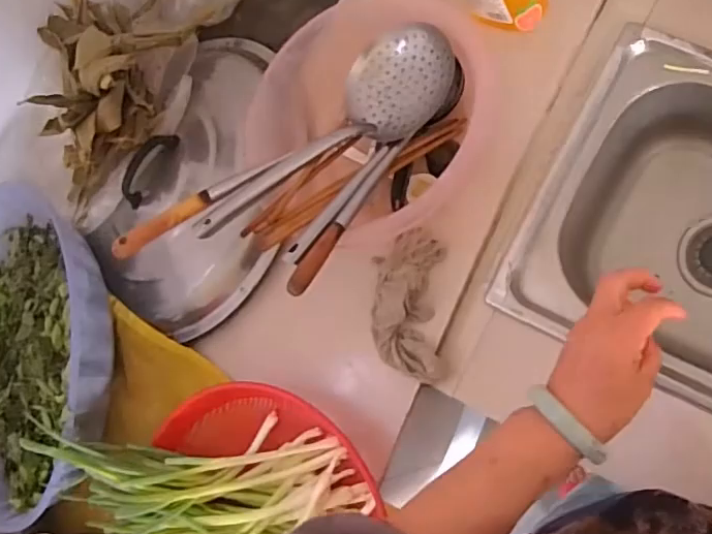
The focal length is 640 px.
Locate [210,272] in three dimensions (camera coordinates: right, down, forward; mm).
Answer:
(-197, 6, 837)

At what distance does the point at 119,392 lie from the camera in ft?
2.74

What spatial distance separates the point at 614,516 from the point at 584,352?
0.14m

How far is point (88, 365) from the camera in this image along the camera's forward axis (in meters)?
0.73

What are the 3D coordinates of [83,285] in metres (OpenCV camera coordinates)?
(-0.353, 0.018, 0.756)

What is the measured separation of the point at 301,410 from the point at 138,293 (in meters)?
0.31

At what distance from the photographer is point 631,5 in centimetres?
66.1

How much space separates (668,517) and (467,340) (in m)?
0.33

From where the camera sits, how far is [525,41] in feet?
2.40

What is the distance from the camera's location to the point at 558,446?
406mm

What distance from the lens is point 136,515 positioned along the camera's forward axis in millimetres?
695

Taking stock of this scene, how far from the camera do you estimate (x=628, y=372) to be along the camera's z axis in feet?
1.30

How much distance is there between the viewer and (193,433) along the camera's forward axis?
0.76 m

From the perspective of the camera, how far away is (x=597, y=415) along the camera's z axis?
0.40m

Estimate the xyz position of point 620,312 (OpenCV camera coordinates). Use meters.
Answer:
(0.181, 0.032, 0.409)

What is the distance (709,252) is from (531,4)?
1.271 feet
